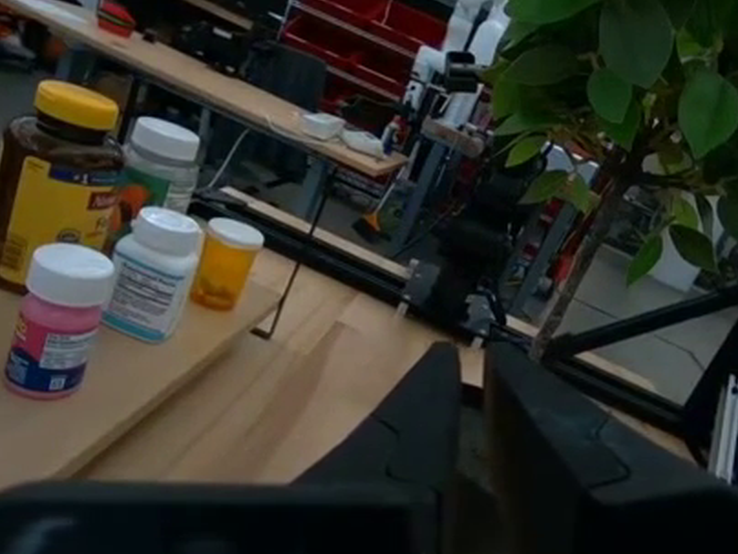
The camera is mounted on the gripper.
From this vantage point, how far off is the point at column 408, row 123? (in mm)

2618mm

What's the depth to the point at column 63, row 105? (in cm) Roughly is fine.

38cm

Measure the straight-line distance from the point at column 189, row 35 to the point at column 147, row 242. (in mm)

2946mm

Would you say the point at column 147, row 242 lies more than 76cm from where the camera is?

No

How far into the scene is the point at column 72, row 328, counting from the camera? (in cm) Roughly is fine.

32cm

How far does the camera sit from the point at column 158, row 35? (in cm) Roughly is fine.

325cm

